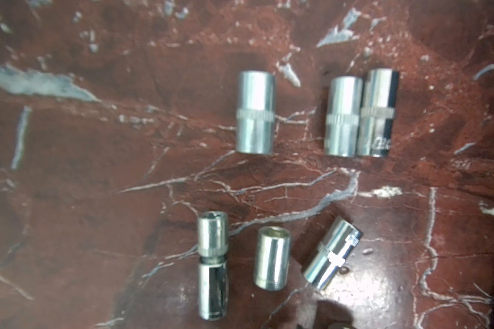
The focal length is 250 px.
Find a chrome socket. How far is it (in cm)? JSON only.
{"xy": [341, 239], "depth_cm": 9.0}
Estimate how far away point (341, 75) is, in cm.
8.9
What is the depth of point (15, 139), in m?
0.087
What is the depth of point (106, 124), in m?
0.088
